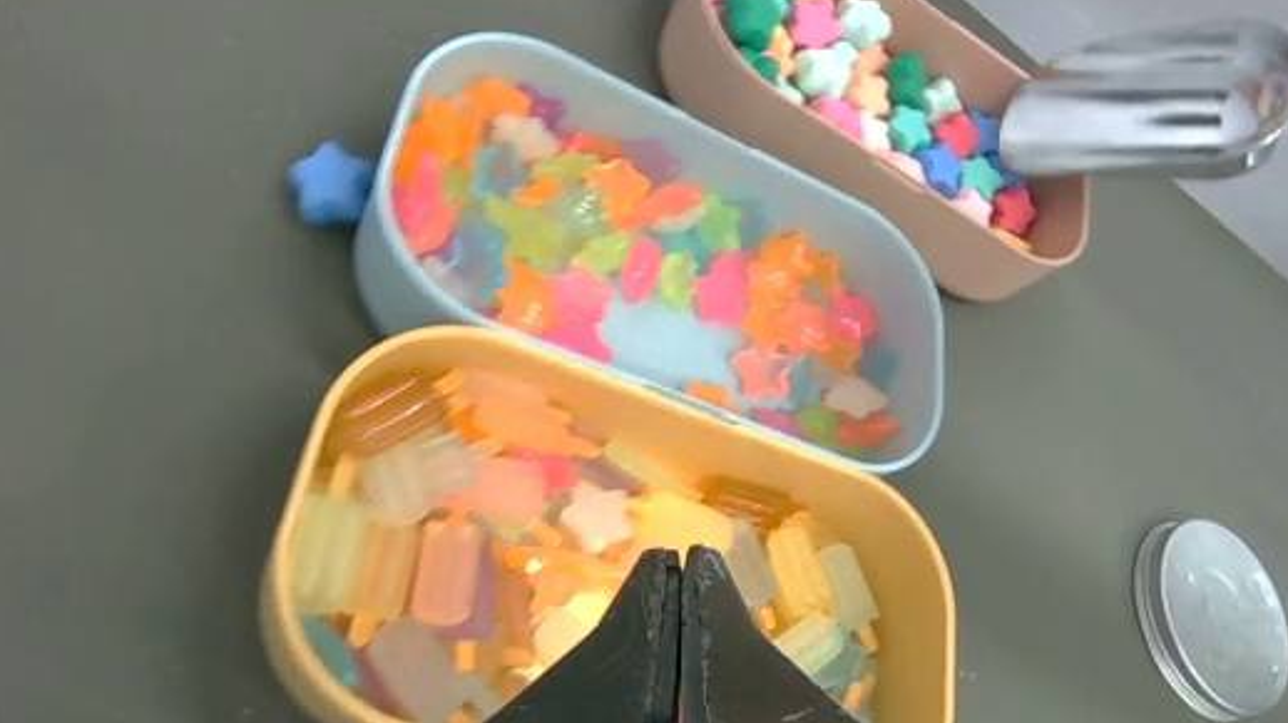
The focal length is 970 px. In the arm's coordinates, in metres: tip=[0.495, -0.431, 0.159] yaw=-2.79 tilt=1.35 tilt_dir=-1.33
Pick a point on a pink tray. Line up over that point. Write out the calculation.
Pink tray: pixel (714, 85)
Spot straight below the gripper: (461, 716)
Gap right in the picture ≈ 0.058 m
Gap up in the picture ≈ 0.217 m
Picture right, in the arm's axes = (cos(yaw), sin(yaw)) = (cos(-2.79), sin(-2.79)) = (-0.939, -0.344)
Picture up, in the arm's axes = (-sin(yaw), cos(yaw)) = (0.344, -0.939)
Move = gap right × picture right + gap up × picture up = 0.058 × (-0.939, -0.344) + 0.217 × (0.344, -0.939) = (0.020, -0.224) m
New position = tip + move = (0.495, -0.431) + (0.020, -0.224) = (0.515, -0.655) m
Distance to move = √(0.020² + (-0.224)²) = 0.225 m
Lined up before moving (within 0.02 m)? 0.225 ≥ 0.02, so no
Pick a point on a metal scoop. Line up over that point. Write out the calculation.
Metal scoop: pixel (1194, 100)
Spot straight below the gripper: (461, 716)
Gap right in the picture ≈ 0.225 m
Gap up in the picture ≈ 0.225 m
Picture right, in the arm's axes = (cos(yaw), sin(yaw)) = (cos(-2.79), sin(-2.79)) = (-0.939, -0.344)
Picture up, in the arm's axes = (-sin(yaw), cos(yaw)) = (0.344, -0.939)
Move = gap right × picture right + gap up × picture up = 0.225 × (-0.939, -0.344) + 0.225 × (0.344, -0.939) = (-0.134, -0.289) m
New position = tip + move = (0.495, -0.431) + (-0.134, -0.289) = (0.361, -0.720) m
Distance to move = √((-0.134)² + (-0.289)²) = 0.319 m
Lined up before moving (within 0.02 m)? 0.319 ≥ 0.02, so no
